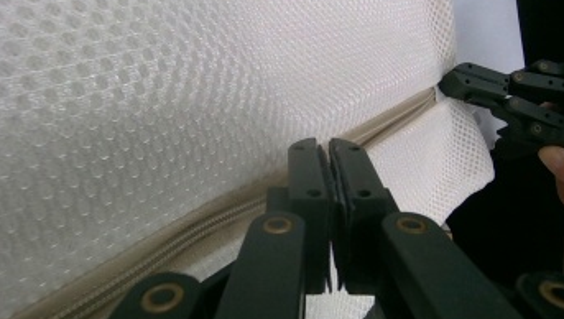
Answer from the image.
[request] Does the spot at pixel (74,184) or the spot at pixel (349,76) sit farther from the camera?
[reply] The spot at pixel (349,76).
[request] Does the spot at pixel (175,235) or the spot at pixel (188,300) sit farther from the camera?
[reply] The spot at pixel (175,235).
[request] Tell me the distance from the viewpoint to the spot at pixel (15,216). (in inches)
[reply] ~3.5 in.
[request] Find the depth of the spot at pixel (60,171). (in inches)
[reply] ~3.7 in.
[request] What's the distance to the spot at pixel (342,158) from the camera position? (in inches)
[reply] ~3.9 in.
